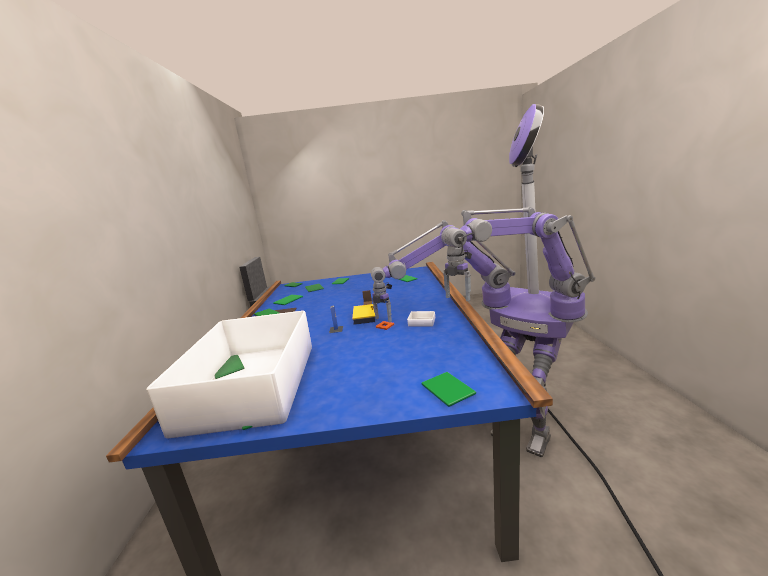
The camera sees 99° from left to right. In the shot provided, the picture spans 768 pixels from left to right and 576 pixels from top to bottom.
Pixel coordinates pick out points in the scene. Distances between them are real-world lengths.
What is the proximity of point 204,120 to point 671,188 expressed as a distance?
3439 millimetres

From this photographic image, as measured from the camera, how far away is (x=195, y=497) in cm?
173.3

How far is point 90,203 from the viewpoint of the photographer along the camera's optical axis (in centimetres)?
156.0

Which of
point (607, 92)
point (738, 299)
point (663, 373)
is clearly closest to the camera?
point (738, 299)

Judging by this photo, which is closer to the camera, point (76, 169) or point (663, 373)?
point (76, 169)

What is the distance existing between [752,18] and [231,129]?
374.4 centimetres

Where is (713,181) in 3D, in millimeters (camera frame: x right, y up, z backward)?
(1697, 549, -1702)

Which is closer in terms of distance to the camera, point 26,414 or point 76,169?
point 26,414

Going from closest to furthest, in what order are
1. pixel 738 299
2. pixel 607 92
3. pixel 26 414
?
pixel 26 414 < pixel 738 299 < pixel 607 92

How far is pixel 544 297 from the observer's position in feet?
5.527

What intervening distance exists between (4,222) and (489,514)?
7.317ft

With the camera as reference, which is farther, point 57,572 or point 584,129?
point 584,129

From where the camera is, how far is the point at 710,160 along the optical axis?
1704 millimetres

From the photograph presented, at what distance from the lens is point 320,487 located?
5.592 ft

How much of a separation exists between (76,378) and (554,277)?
2114 millimetres

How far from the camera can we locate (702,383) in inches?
74.71

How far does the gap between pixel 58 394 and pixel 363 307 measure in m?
1.354

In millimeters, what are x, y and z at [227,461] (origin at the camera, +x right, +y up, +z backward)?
(-924, -1024, -1950)

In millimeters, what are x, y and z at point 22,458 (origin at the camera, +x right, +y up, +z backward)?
(-1258, -594, -1150)

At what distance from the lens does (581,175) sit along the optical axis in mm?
2737

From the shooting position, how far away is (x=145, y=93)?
2068 mm

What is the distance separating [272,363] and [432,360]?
2.305ft

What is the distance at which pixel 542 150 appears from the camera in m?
3.284
